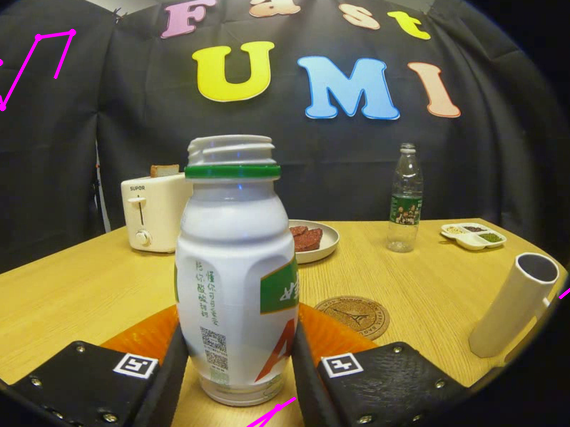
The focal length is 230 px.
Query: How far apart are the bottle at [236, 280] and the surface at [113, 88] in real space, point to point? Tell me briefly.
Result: Around 1.003 meters, point to point.
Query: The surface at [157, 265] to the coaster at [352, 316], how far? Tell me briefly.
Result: Best guess: 0.316 meters.
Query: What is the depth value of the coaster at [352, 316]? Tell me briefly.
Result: The camera is 0.223 meters from the coaster at [352, 316].
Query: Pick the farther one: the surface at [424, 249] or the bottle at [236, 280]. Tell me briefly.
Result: The surface at [424, 249], I'd say.
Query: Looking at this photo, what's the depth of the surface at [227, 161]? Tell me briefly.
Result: 0.081 meters.
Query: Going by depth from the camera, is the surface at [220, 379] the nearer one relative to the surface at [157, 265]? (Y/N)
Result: Y
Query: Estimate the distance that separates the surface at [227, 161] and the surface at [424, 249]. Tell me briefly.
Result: Best guess: 0.475 meters.
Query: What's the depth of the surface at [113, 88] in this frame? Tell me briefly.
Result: The depth is 0.594 meters.
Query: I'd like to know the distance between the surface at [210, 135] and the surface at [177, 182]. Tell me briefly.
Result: I'd say 0.429 meters.
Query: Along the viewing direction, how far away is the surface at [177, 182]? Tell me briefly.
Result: Somewhere near 0.393 meters.
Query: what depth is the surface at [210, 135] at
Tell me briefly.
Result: About 0.739 meters.
